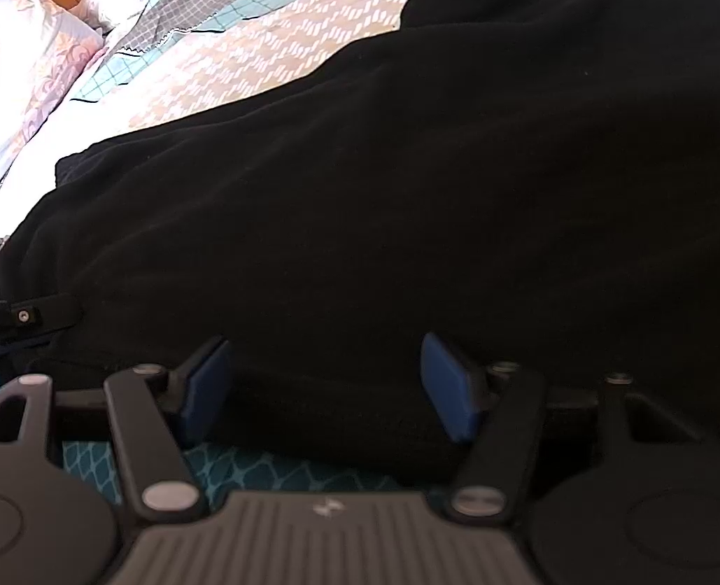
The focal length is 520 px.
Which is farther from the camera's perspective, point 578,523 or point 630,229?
point 630,229

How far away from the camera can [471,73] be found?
0.188m

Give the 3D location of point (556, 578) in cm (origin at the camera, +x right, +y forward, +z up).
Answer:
(2.1, 4.7, -3.1)

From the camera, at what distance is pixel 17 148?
2.470 feet

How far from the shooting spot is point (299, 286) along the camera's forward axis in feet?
0.554

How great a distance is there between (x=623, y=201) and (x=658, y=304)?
35 mm

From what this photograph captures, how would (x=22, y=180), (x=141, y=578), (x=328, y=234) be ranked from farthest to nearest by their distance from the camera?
1. (x=22, y=180)
2. (x=328, y=234)
3. (x=141, y=578)

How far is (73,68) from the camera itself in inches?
33.90

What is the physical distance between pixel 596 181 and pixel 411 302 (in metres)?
0.066

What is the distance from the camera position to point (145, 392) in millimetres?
85

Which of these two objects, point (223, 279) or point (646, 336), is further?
point (223, 279)

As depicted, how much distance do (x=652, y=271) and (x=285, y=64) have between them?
0.356m

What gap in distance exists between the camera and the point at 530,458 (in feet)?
0.229

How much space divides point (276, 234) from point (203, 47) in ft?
1.515

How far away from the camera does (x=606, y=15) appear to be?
0.177m

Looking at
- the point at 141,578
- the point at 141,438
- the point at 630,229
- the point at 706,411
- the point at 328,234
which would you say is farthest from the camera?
the point at 328,234

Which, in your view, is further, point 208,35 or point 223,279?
point 208,35

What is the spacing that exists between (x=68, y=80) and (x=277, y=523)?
106.9cm

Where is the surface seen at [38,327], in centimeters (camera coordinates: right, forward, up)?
(-14.9, 21.2, -2.1)

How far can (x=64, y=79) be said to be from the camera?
0.843 m

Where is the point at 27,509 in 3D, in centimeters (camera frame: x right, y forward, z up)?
(-3.9, 5.0, -2.8)

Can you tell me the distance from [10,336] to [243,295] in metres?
0.141

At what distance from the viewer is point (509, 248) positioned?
5.71 inches
